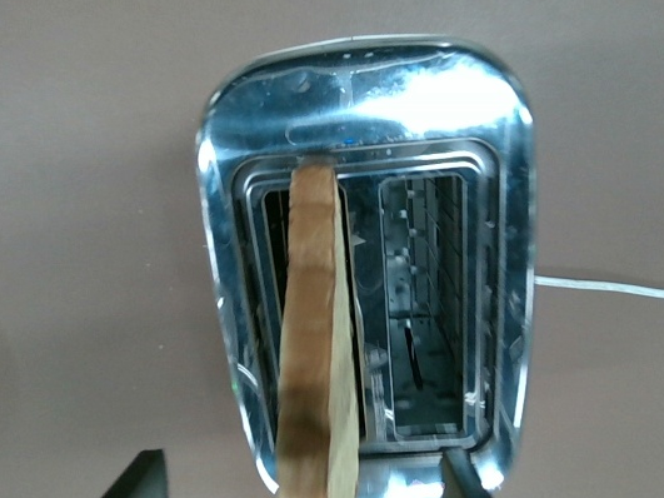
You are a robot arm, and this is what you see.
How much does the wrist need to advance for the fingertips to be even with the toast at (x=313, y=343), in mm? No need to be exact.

Approx. 18 mm.

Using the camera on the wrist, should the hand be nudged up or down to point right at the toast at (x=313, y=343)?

Up.

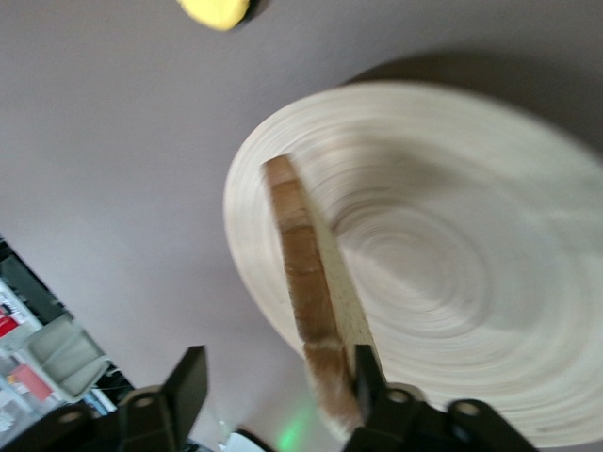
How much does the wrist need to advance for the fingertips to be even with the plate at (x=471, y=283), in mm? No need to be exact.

Approx. 76 mm.

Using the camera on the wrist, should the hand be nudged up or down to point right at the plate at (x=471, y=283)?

Up.

